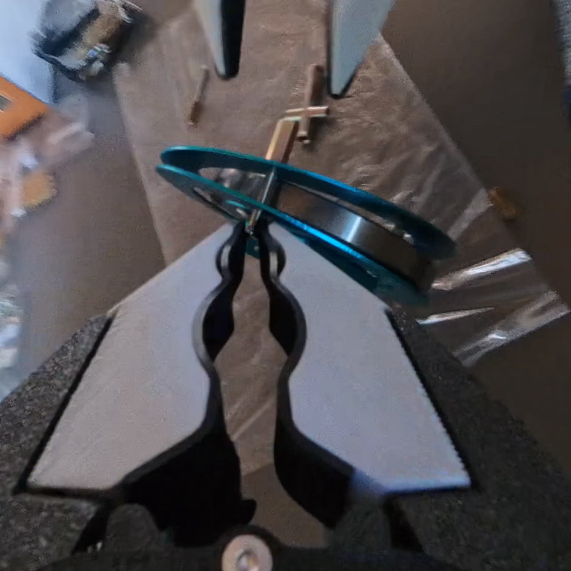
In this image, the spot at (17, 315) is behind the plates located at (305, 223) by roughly 20.2 cm.
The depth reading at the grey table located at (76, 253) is 32.3 cm.
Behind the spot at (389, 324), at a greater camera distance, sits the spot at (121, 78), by 25.1 cm.
